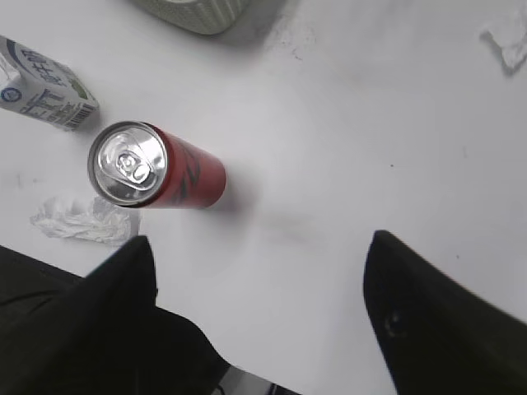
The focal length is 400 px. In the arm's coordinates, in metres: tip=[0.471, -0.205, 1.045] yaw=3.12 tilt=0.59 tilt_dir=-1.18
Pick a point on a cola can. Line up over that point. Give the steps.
Cola can: pixel (142, 166)
Where the gripper would land: (329, 238)
Error right in the image ~ -0.103 m
Error up in the image ~ 0.050 m
Image right, in the arm's axes = (cos(yaw), sin(yaw)) = (cos(3.12), sin(3.12)) = (-1.000, 0.022)
Image up, in the arm's axes = (-sin(yaw), cos(yaw)) = (-0.022, -1.000)
Move = error right * image right + error up * image up = -0.103 * (-1.000, 0.022) + 0.050 * (-0.022, -1.000) = (0.102, -0.052) m
Target = tip + move = (0.471, -0.205) + (0.102, -0.052) = (0.573, -0.257) m
Length of the move = sqrt(0.102**2 + (-0.052)**2) = 0.114 m
Lined up before the move (within 0.02 m)? 0.114 >= 0.02, so no
